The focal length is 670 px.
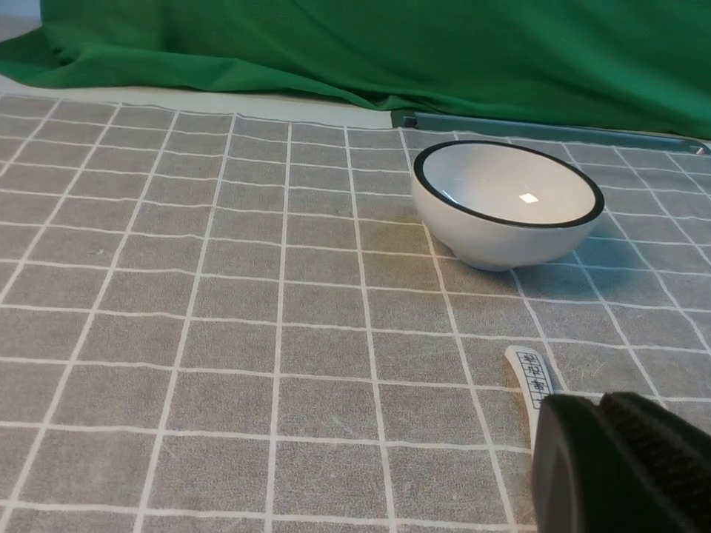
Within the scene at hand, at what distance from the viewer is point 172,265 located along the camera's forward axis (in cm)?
38.1

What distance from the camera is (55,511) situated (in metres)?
0.24

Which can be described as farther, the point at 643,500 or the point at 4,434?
the point at 4,434

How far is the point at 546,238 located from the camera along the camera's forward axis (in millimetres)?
375

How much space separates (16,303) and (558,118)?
50.2 cm

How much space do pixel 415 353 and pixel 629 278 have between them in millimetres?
172

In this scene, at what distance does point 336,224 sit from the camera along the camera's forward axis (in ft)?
1.45

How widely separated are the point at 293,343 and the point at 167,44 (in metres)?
0.38

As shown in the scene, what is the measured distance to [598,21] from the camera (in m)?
0.60

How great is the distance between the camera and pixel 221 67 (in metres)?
0.59

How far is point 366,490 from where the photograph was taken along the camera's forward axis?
10.70 inches

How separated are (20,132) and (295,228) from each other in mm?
231

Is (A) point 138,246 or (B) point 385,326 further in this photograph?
(A) point 138,246

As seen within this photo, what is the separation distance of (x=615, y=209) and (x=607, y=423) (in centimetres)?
44.4

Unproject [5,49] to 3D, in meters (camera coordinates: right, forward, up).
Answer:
(-0.315, 0.598, 0.195)

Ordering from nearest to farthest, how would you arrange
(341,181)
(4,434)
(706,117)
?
(4,434) → (341,181) → (706,117)

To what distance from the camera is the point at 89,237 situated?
0.39m

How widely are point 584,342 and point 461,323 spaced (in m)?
0.07

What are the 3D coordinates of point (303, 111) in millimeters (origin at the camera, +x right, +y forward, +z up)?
(-46, 595, 138)

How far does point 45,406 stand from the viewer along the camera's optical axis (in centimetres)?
28.5

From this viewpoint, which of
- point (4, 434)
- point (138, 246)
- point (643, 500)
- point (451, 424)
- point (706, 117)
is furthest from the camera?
point (706, 117)

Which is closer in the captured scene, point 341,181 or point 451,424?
point 451,424

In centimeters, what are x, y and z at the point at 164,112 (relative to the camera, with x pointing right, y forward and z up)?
(-15.9, 55.4, 12.8)
